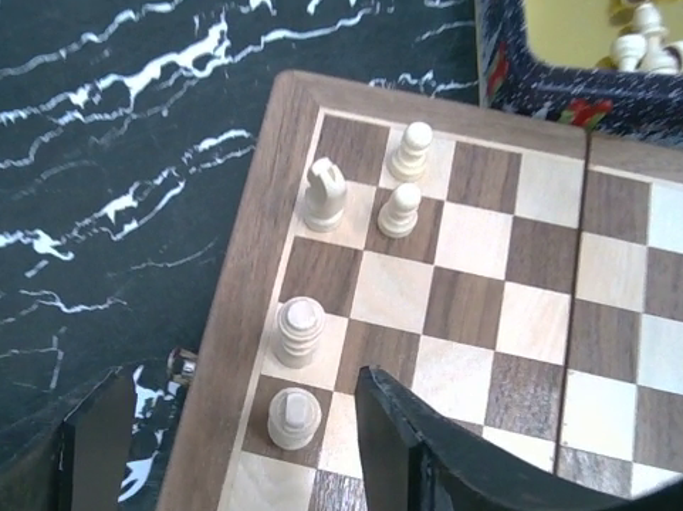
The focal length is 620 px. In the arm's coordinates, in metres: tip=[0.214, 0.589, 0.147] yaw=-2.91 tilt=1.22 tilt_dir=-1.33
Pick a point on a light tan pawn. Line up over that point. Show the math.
Light tan pawn: at (296, 409)
Where the gripper would land: (256, 437)
Offset right in the picture ≈ 0.015 m
Offset up in the picture ≈ 0.007 m
Picture right, in the arm's axes = (cos(yaw), sin(yaw)) = (cos(-2.91), sin(-2.91)) = (-0.973, -0.230)
Picture up, in the arm's axes = (-sin(yaw), cos(yaw)) = (0.230, -0.973)
Move = offset right · picture right + offset up · picture up = 0.015 · (-0.973, -0.230) + 0.007 · (0.230, -0.973) = (-0.013, -0.010) m
Goal = tip + move = (0.214, 0.589) + (-0.013, -0.010) = (0.201, 0.579) m
Distance to move = √((-0.013)² + (-0.010)²) = 0.016 m
Already lined up (within 0.02 m)? 0.016 < 0.02, so yes
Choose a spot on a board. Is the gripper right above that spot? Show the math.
Board: at (545, 308)
Where the gripper would land: (256, 437)
Offset right in the picture ≈ 0.119 m
Offset up in the picture ≈ 0.050 m
Picture right, in the arm's axes = (cos(yaw), sin(yaw)) = (cos(-2.91), sin(-2.91)) = (-0.973, -0.230)
Picture up, in the arm's axes = (-sin(yaw), cos(yaw)) = (0.230, -0.973)
Move = offset right · picture right + offset up · picture up = 0.119 · (-0.973, -0.230) + 0.050 · (0.230, -0.973) = (-0.104, -0.076) m
Goal = tip + move = (0.214, 0.589) + (-0.104, -0.076) = (0.110, 0.513) m
Distance to move = √((-0.104)² + (-0.076)²) = 0.129 m
Lined up (within 0.02 m)? 0.129 ≥ 0.02, so no
